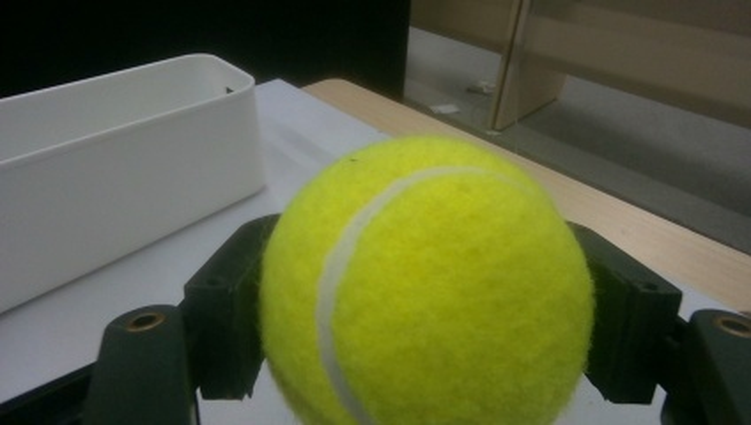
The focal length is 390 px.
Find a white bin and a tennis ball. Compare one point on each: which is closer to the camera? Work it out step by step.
White bin: at (131, 146), depth ≈ 23.8 cm
Tennis ball: at (425, 285), depth ≈ 5.6 cm
Compare the depths: 5.6 < 23.8
Closer: tennis ball
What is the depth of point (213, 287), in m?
0.07
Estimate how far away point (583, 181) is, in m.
1.49
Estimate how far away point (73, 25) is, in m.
0.84
